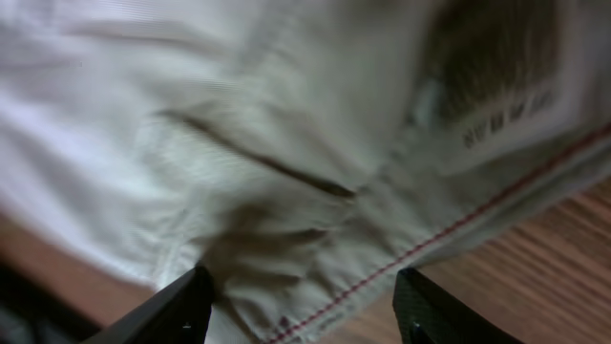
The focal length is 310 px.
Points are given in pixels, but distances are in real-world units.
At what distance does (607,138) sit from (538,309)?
0.068m

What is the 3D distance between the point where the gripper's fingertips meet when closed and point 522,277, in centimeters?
8.0

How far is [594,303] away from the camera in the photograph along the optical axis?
0.342 feet

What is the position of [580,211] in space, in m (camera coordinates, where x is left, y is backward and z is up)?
(-0.085, -0.093, -0.012)

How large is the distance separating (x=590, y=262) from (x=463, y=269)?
3.7 cm

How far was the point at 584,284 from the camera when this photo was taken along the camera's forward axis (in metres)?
0.103

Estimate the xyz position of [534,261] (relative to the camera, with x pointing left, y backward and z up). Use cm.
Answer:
(-8.0, -10.5, -3.1)

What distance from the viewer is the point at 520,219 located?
0.329 feet

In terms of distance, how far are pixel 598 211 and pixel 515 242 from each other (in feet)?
0.078

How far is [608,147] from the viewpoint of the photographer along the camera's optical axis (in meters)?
0.081

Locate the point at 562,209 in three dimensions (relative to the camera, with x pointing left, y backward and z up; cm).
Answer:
(-8.0, -9.5, -1.2)

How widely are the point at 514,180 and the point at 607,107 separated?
0.091 ft

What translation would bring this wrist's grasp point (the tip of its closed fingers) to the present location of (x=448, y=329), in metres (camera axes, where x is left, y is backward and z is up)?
(-0.030, 0.033, 0.003)

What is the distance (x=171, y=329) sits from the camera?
0.226 feet

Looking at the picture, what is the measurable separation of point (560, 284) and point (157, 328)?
126mm

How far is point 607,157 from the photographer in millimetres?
82

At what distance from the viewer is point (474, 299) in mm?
120

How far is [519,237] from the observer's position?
103mm

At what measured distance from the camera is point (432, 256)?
11.3cm

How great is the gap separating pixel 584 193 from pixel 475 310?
0.060 m

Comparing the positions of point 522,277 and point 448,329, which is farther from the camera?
point 522,277
